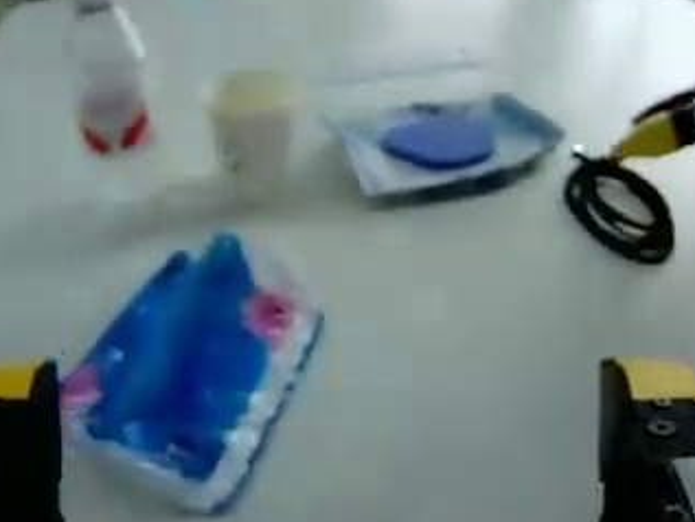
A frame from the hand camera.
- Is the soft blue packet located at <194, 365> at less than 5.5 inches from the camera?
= Nope
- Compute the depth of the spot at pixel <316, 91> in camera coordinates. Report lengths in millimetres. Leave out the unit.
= 457
